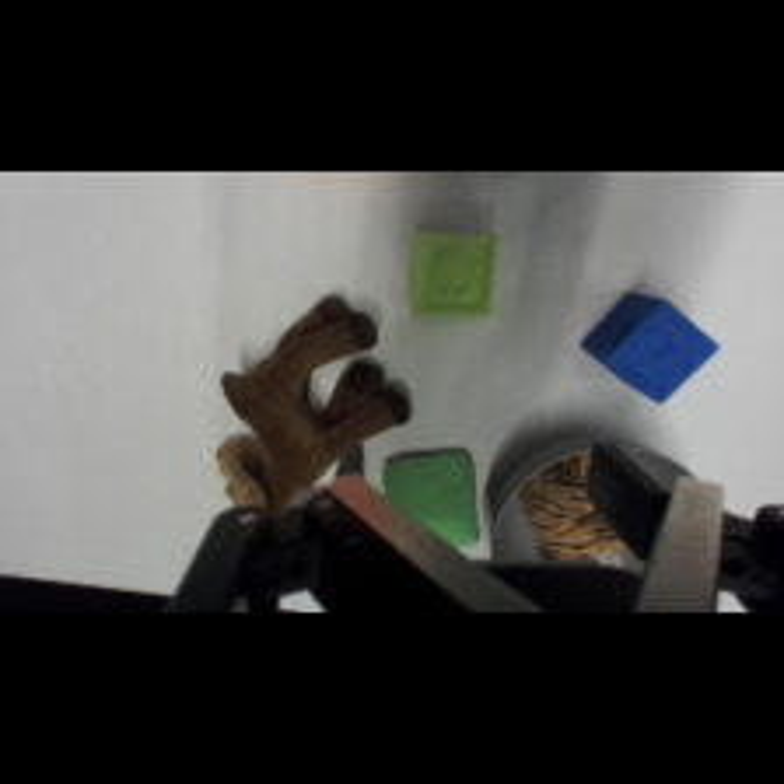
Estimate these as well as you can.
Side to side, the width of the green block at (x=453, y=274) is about 6 cm.
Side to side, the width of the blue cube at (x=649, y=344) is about 7 cm.
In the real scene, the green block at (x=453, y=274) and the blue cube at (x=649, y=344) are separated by 15 cm, point to point.
